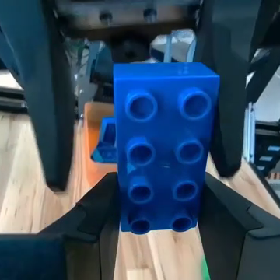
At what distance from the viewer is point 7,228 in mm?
352

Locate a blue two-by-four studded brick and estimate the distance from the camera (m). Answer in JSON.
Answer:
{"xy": [164, 148], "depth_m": 0.088}

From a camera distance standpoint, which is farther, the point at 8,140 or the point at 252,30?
the point at 8,140

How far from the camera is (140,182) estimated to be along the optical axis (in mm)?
89

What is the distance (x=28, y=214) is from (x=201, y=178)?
358mm

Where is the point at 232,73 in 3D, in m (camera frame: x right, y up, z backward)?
(0.034, 0.024, -0.092)

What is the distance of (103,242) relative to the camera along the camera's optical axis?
0.068 m

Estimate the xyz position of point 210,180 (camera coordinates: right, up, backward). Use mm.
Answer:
(26, -15, -95)

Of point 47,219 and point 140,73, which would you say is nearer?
point 140,73

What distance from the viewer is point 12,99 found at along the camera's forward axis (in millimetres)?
572

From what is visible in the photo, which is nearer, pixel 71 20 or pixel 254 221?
pixel 254 221

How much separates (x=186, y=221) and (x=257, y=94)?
641mm

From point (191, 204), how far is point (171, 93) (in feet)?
0.148

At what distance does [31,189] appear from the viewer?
16.25 inches

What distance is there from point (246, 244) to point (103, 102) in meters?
0.524

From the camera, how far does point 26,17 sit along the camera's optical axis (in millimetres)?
83

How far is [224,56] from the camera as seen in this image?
0.092 meters

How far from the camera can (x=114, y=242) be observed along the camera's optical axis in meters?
0.087
